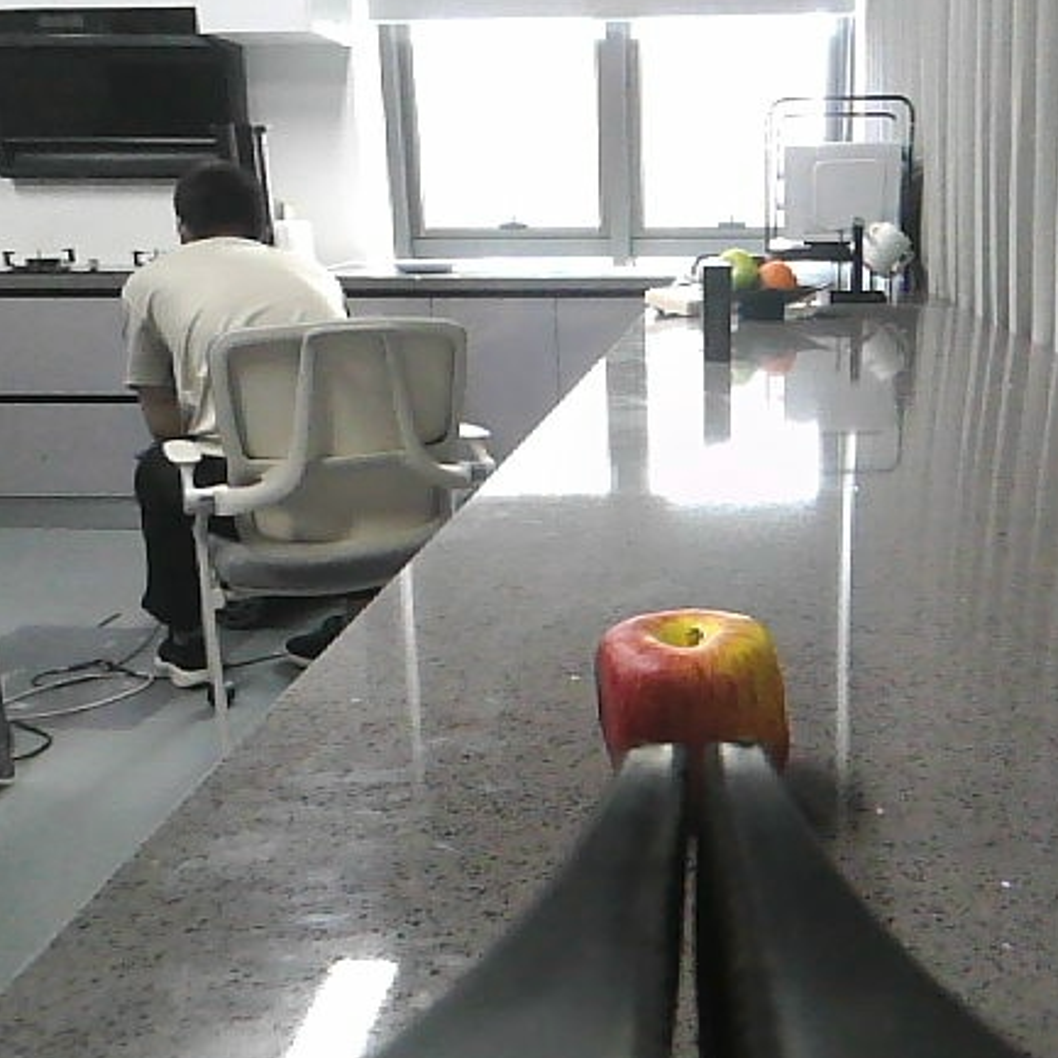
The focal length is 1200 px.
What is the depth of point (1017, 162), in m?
1.982
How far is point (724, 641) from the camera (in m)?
0.409
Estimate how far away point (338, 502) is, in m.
2.261
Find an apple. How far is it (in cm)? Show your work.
Pixel: (685, 675)
Opposite edges: (597, 689), (783, 689)
Size in pixels = 783 - 597 = 186 px
Real size ≈ 6.4 cm
Depth = focal length * real size / size in pixels = 1200 * 6.4 / 186 = 41.3 cm
